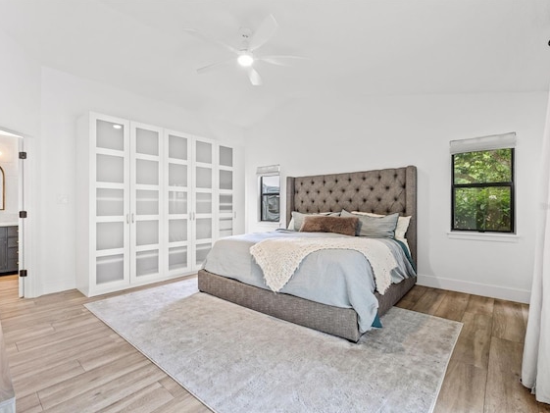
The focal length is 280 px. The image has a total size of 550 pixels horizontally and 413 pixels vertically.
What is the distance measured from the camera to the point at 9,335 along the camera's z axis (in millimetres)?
2235

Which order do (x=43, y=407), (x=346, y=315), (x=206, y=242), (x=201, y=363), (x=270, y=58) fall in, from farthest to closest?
(x=206, y=242), (x=270, y=58), (x=346, y=315), (x=201, y=363), (x=43, y=407)

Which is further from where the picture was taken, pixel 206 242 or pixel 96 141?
pixel 206 242

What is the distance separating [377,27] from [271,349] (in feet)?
9.39

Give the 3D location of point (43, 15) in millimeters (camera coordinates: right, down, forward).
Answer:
(-2339, -1931, 2680)

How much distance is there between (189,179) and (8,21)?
2610 millimetres

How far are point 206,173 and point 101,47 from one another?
219 cm

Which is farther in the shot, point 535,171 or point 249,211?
point 249,211

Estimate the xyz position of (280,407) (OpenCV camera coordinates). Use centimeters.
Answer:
(3, 109, 152)

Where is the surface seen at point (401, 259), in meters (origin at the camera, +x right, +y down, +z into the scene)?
(1.43, 0.60, 3.23)

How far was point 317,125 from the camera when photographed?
15.9 feet

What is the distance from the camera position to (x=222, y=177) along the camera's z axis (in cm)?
501

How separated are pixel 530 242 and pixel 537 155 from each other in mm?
964

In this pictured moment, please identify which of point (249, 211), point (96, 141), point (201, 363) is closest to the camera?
point (201, 363)

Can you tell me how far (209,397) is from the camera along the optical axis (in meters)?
1.58

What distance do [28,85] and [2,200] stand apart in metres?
2.24

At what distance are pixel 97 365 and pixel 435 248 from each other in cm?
390

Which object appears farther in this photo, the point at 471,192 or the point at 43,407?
the point at 471,192

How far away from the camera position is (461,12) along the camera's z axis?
7.08ft

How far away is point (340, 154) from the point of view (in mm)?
4581

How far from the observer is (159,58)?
11.4 ft

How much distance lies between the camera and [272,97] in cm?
484

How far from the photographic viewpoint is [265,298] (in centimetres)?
273
